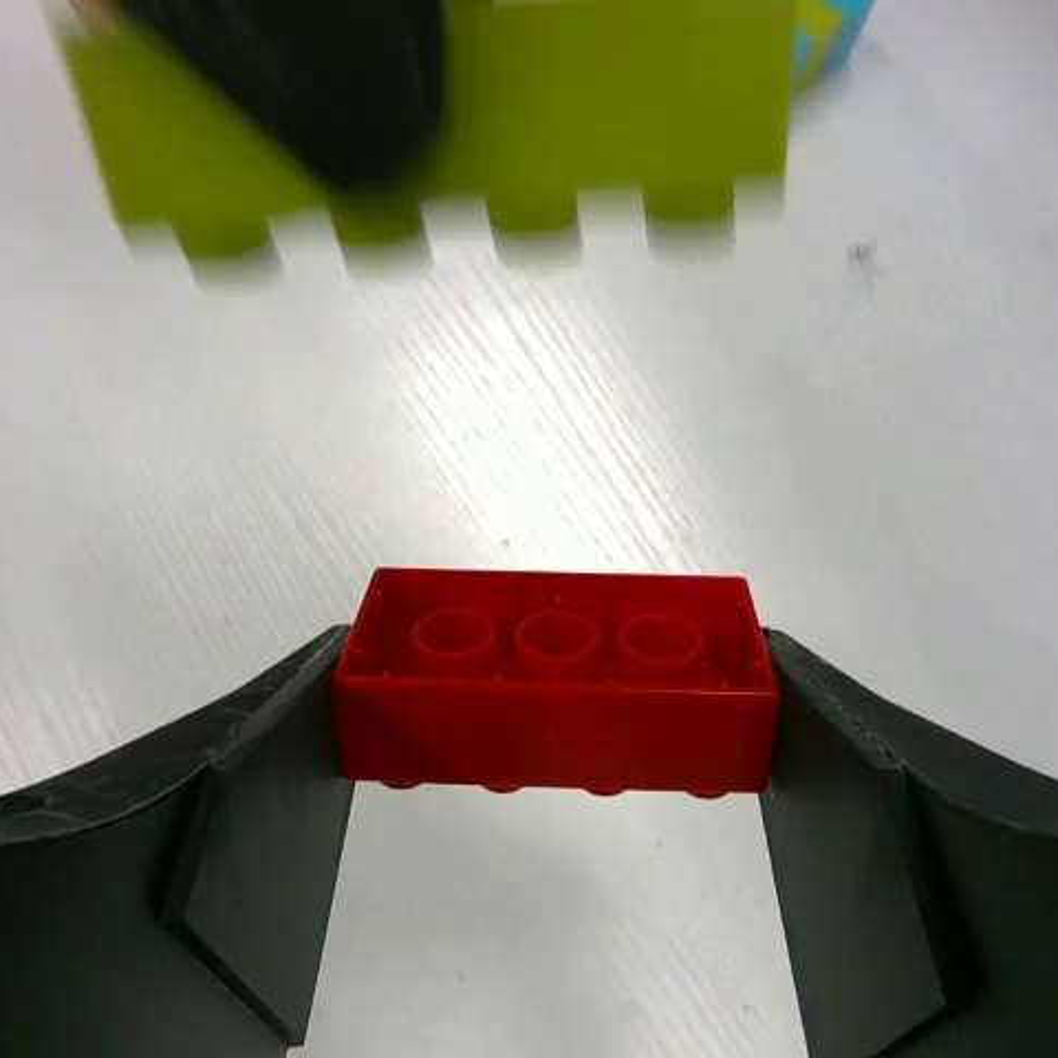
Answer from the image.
If the camera's view of one object were obstructed by the other after lining them up, which would be getting obstructed, the lime green lego near <660, 98> or the red lego near <503, 682>? the red lego
Sweeping a ruler's edge top-to-bottom across the picture, which object does it meet first, the lime green lego near <660, 98> or the red lego near <503, 682>? the lime green lego
